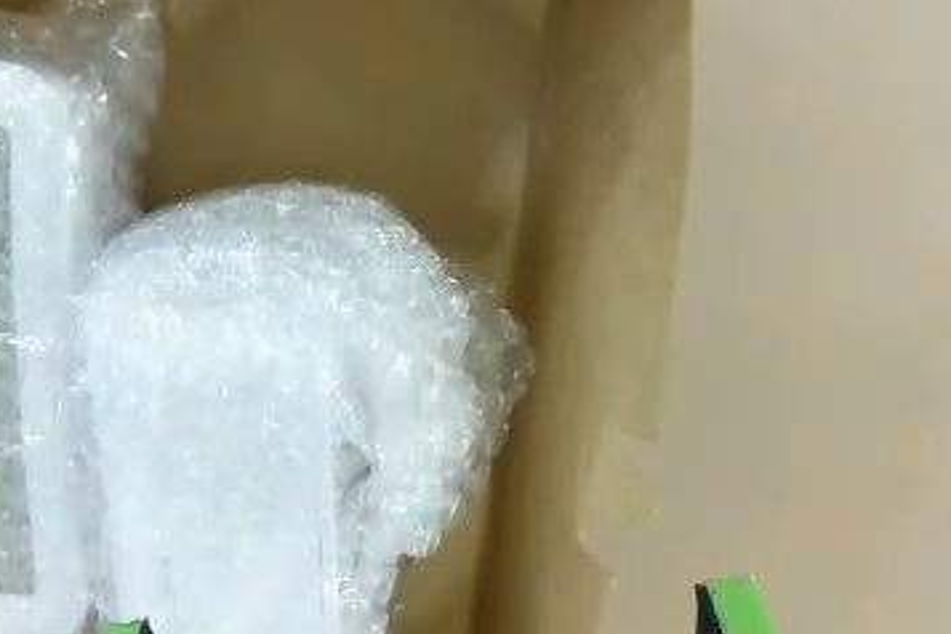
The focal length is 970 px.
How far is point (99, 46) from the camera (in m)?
0.182
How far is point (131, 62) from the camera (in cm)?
19.0
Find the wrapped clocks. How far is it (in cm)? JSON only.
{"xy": [262, 502], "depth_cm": 17.3}
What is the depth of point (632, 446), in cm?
19.2
